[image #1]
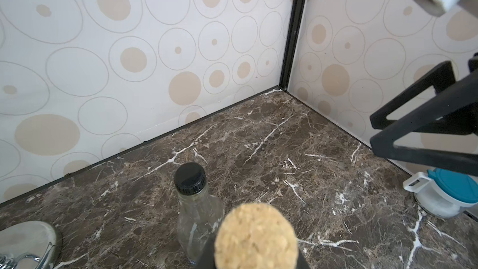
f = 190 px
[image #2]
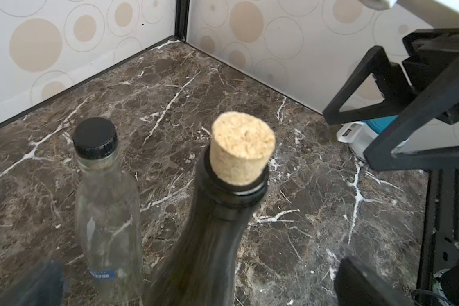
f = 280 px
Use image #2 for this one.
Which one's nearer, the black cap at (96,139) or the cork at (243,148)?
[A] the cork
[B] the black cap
[A] the cork
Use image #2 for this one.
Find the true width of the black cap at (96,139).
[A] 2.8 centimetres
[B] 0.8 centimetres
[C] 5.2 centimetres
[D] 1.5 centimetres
[A] 2.8 centimetres
